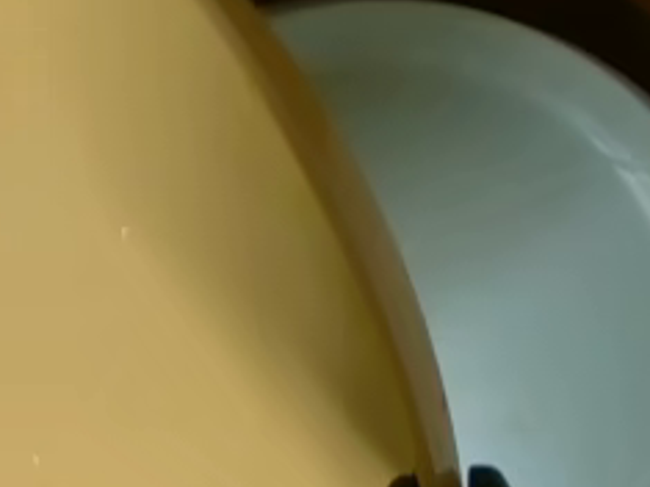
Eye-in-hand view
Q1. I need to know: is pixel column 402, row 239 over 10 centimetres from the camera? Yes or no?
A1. Yes

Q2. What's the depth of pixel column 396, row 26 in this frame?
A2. It's roughly 22 centimetres from the lens.

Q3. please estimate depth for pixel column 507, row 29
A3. The depth is 21 centimetres.

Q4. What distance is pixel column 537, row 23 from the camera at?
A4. Somewhere near 22 centimetres.

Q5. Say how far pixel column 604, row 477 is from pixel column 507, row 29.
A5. 12 centimetres or so.

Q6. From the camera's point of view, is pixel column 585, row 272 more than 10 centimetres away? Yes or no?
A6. Yes

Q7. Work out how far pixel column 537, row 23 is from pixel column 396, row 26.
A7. Best guess: 4 centimetres.

